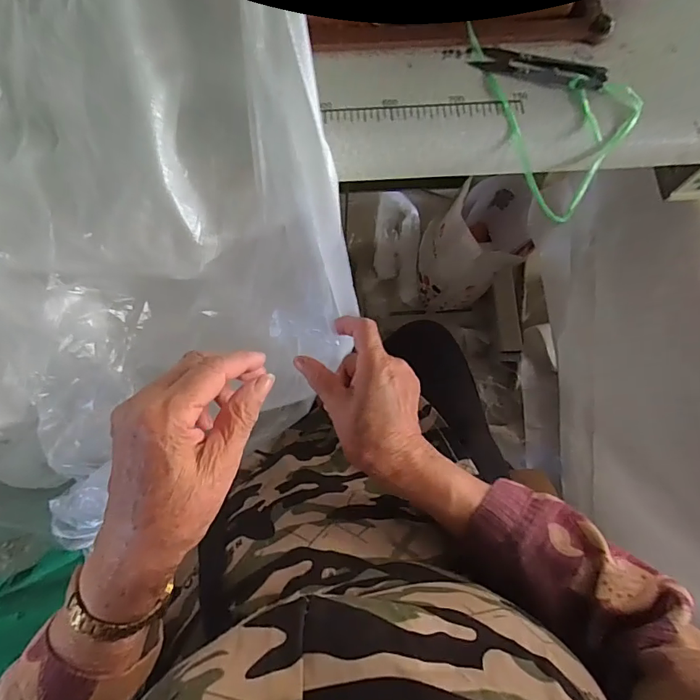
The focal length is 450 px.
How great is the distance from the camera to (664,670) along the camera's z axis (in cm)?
24.5

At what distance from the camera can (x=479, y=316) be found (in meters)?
1.01

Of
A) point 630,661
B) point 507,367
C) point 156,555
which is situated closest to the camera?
point 156,555

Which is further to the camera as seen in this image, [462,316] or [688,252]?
[462,316]

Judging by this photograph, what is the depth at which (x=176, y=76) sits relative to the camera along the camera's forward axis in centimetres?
32.8

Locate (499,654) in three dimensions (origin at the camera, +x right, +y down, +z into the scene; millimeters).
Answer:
(71, 146, 217)

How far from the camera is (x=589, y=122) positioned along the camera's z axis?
1.145 ft

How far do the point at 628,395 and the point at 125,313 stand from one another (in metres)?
0.57

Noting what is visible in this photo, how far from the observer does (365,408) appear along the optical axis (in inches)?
13.39

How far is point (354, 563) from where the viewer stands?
1.073ft

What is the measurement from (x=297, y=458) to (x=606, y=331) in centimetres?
44.0

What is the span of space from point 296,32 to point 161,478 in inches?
11.05

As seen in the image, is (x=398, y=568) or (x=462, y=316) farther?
(x=462, y=316)

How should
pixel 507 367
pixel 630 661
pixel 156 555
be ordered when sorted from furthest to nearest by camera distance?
pixel 507 367 > pixel 630 661 > pixel 156 555

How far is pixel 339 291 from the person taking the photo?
371 millimetres

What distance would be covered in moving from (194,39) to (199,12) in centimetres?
1.8

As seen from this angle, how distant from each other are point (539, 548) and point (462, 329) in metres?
0.75

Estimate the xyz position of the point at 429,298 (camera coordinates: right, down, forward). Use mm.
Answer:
(180, -116, 1025)

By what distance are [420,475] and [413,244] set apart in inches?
30.83

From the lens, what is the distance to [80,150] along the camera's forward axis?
33.0cm

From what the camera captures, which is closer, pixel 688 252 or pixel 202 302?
pixel 202 302

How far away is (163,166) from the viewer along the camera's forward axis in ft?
1.09

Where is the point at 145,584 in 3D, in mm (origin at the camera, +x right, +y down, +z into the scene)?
(-108, 124, 240)
